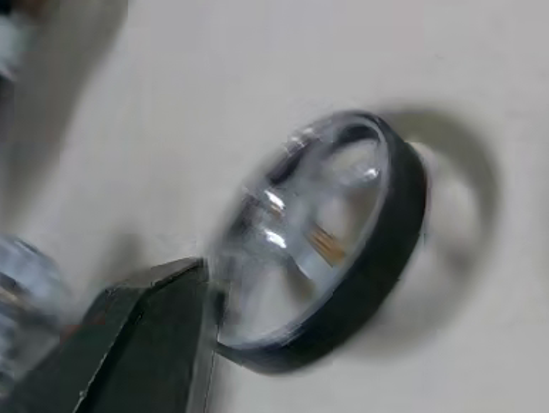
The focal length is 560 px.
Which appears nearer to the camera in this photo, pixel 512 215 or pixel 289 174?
pixel 512 215

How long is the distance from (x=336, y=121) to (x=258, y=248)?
4.7cm

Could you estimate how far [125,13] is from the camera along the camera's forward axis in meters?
0.444

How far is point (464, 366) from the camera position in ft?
0.462

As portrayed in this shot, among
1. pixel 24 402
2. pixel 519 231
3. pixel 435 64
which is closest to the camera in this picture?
pixel 24 402

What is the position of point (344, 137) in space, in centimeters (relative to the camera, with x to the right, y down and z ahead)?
(2.2, -2.2, 17.6)

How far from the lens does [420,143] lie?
171 millimetres

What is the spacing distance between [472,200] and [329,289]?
0.155ft

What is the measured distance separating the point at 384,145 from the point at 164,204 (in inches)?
6.69

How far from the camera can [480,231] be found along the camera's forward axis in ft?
0.487

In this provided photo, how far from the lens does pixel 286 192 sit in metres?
0.187

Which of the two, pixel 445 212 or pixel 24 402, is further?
pixel 445 212

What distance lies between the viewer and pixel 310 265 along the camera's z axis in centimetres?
17.0

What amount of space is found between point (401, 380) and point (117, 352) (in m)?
0.105

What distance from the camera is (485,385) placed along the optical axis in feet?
0.443

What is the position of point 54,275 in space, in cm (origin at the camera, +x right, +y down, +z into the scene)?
(-11.0, 3.5, 29.1)

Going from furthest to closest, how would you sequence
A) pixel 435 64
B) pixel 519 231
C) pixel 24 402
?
1. pixel 435 64
2. pixel 519 231
3. pixel 24 402

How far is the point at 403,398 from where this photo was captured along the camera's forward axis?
152 mm

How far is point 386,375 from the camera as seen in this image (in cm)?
15.7

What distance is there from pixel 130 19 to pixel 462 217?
0.350 meters

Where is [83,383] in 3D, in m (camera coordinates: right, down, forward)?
(-0.021, 0.020, 0.064)

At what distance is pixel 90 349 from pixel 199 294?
34 millimetres

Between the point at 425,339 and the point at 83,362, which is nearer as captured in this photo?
the point at 83,362
